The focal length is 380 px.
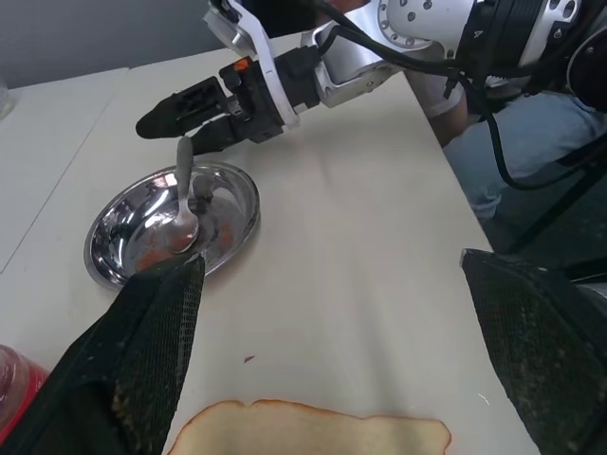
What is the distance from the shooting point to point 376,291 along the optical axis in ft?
0.843

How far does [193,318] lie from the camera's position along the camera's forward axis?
93 mm

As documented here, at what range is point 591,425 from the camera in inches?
2.37

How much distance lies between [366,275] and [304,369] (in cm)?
8.0

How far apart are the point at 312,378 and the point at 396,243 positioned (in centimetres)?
11.9

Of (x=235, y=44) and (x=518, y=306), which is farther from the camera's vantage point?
(x=235, y=44)

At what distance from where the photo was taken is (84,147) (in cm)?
47.0

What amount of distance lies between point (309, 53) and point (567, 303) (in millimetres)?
263

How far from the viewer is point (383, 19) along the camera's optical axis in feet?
0.856

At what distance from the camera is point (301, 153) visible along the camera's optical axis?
37.5 centimetres

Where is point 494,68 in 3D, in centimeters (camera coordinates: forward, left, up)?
(25.5, -13.1, 11.1)

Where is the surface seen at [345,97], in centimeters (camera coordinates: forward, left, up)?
(30.8, -3.4, 10.8)

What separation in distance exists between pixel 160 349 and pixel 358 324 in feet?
0.613

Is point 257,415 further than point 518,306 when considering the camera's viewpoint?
Yes

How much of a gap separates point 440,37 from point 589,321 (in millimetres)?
247

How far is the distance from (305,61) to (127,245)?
20.6 centimetres

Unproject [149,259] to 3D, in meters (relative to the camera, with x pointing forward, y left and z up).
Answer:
(0.300, 0.124, -0.025)

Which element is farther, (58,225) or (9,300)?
(58,225)

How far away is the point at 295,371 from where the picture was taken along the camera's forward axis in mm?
225

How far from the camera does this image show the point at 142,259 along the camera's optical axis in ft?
0.986

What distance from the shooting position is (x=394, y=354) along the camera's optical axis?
0.225m

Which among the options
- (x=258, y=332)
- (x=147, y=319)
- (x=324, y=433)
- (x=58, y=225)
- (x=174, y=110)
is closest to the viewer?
(x=147, y=319)

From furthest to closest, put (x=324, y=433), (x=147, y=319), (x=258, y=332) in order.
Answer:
(x=258, y=332), (x=324, y=433), (x=147, y=319)
